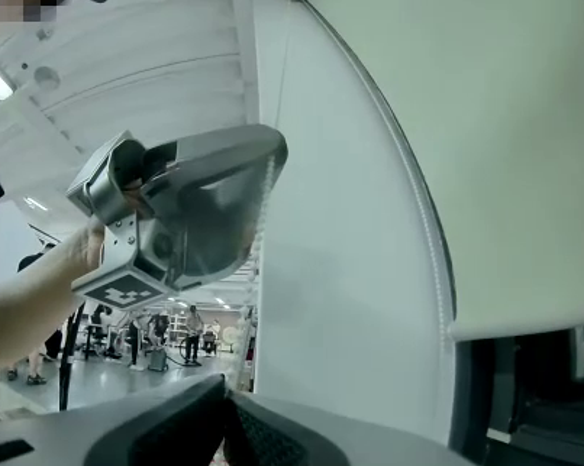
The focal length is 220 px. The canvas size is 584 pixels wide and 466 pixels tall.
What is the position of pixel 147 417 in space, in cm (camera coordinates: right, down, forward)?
(-4.6, 6.2, 4.6)

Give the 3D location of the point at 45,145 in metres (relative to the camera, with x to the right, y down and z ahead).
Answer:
(-2.104, -0.977, 1.194)

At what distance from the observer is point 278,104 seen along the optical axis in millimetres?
380

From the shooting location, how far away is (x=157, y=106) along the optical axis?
1.401 m

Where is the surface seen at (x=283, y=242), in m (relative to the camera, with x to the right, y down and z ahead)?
(-0.010, 0.011, 0.264)

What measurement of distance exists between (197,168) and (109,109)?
2.000m

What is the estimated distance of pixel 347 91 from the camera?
420mm

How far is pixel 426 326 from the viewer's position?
24.2 centimetres

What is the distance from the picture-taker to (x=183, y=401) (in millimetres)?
62

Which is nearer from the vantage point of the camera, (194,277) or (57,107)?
(194,277)

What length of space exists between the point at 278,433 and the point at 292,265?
0.645ft

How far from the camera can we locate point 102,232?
13.2 cm

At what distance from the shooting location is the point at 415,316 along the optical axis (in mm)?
246

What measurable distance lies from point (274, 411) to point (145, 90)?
6.309 ft

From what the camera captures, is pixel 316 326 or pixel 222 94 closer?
pixel 316 326

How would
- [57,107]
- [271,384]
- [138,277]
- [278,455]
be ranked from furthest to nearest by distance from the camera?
[57,107] → [271,384] → [138,277] → [278,455]

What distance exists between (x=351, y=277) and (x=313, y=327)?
73 millimetres

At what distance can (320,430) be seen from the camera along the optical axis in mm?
61

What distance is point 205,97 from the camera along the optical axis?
4.735 feet

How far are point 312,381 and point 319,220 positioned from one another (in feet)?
0.608

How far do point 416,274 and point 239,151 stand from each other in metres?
0.247

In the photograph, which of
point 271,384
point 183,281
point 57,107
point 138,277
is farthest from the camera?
point 57,107
